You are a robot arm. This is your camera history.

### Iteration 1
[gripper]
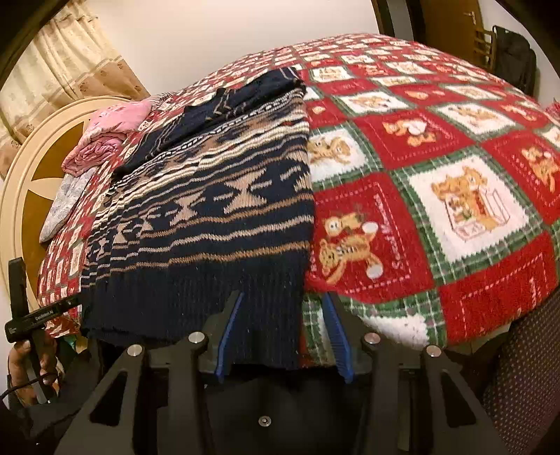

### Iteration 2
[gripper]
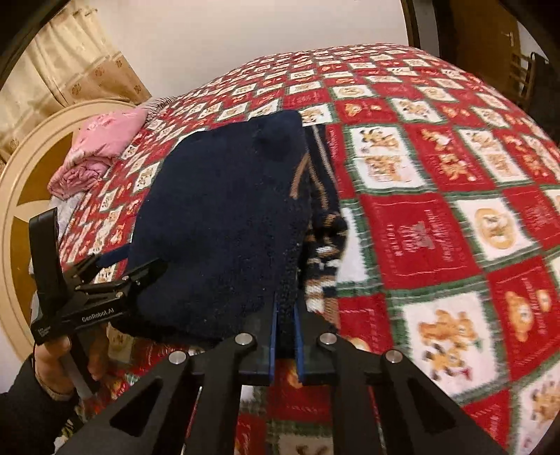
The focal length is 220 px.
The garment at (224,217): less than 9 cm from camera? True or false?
false

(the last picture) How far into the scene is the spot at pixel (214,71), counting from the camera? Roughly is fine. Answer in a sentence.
The distance between the lens and the spot at pixel (214,71) is 132 cm.

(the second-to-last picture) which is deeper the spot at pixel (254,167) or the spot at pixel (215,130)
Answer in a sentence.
Of the spot at pixel (254,167) and the spot at pixel (215,130), the one farther from the camera is the spot at pixel (215,130).

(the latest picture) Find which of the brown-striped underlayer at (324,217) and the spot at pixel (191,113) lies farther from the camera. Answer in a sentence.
Of the brown-striped underlayer at (324,217) and the spot at pixel (191,113), the one with the larger depth is the spot at pixel (191,113).

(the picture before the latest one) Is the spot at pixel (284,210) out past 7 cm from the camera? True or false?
true

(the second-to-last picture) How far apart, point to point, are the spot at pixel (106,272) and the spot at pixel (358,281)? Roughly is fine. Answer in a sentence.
Taking depth into account, the spot at pixel (106,272) and the spot at pixel (358,281) are 33 cm apart.

